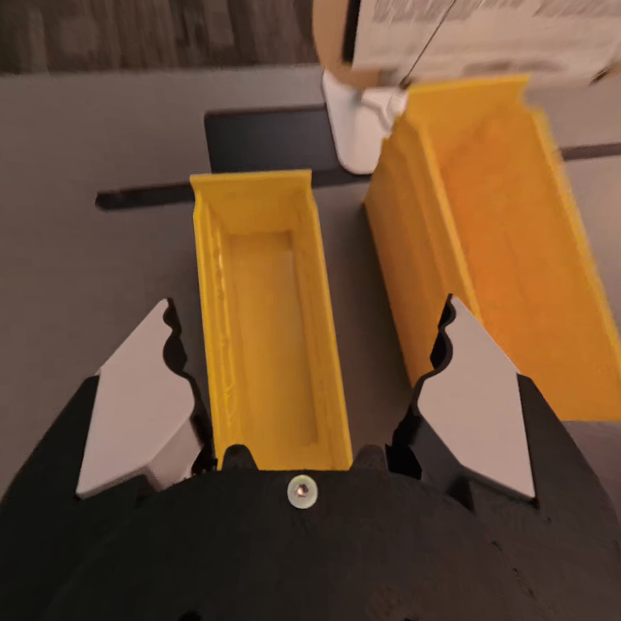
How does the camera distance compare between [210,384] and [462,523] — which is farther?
[210,384]

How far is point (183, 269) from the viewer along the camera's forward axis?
1.021ft

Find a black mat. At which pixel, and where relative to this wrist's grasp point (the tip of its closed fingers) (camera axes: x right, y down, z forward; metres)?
(268, 137), offset (-0.054, -0.213, 0.191)

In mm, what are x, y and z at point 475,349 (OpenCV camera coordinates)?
(56, 13, 89)

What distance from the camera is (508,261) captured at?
9.93 inches

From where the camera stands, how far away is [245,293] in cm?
31.7

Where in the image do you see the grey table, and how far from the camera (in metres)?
(84, 235), 0.302 metres

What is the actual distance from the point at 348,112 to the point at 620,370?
39.6 cm

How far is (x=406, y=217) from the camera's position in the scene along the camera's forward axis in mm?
243

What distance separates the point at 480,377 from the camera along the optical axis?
0.079 m

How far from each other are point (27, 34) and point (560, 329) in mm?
1955

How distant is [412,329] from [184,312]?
26.1 centimetres

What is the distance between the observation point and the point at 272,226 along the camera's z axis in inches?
12.26

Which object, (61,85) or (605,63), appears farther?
(61,85)

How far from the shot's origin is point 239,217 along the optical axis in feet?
0.937

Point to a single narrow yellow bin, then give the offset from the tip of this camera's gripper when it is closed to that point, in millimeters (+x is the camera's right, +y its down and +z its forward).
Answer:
(268, 319), offset (-50, 25, 163)

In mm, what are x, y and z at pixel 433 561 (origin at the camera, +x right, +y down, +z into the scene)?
(20, 40, 42)

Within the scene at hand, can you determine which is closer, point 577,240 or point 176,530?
point 176,530

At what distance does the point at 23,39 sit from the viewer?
105.2 centimetres

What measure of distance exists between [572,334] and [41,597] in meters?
0.307
